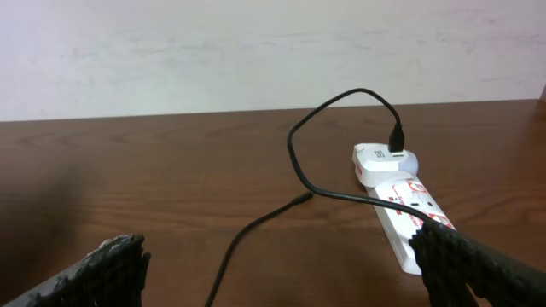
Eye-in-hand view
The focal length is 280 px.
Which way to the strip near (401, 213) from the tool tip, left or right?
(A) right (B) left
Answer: A
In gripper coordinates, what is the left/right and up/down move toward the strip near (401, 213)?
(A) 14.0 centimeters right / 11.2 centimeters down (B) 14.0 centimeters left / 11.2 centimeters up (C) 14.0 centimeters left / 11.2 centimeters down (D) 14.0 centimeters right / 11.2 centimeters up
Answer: A
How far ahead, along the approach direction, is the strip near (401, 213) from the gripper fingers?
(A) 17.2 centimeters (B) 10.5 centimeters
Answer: A
